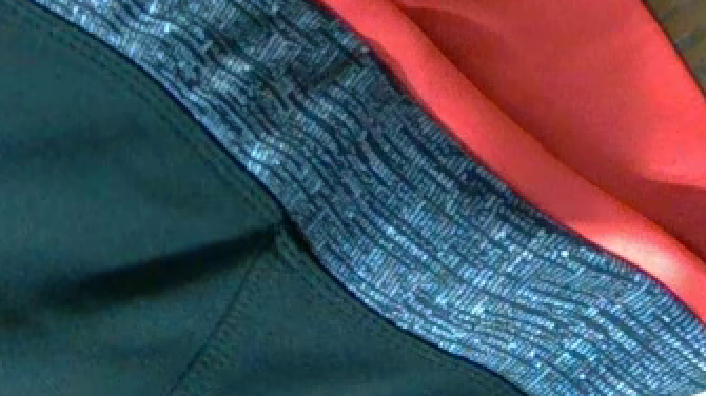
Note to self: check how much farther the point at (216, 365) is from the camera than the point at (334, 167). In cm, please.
Roughly 3.3 cm.
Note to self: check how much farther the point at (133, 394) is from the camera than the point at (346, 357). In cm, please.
Roughly 3.0 cm.
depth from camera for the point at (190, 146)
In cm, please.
Estimated at 14.8 cm.
